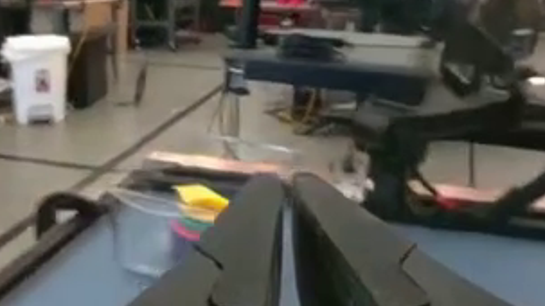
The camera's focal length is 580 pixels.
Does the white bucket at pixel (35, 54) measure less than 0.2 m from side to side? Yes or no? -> No.
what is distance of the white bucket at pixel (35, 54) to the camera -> Approximately 4.05 m.
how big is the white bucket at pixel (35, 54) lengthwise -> Estimated 0.59 m.
